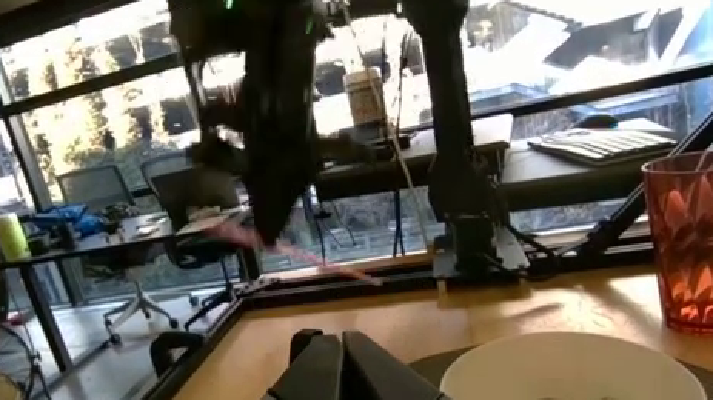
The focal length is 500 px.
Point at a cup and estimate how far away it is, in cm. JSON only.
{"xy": [707, 185], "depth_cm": 43.2}
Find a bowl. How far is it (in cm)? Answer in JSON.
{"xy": [576, 368], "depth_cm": 38.2}
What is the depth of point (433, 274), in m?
0.733
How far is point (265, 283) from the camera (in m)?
0.906
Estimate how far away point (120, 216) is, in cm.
351.5
